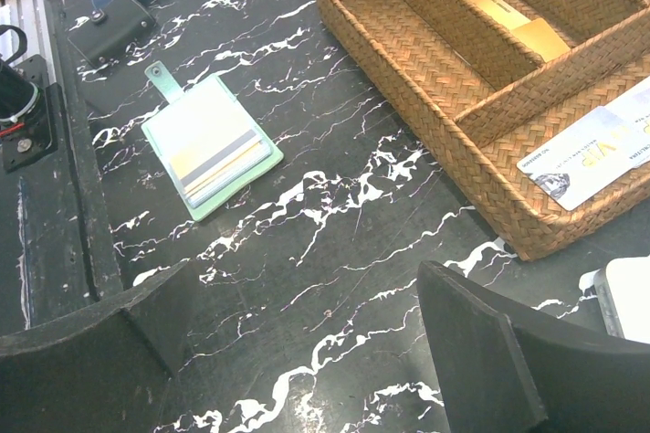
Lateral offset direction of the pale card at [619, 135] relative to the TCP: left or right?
Right.
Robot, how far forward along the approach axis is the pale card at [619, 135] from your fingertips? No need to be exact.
16 cm.
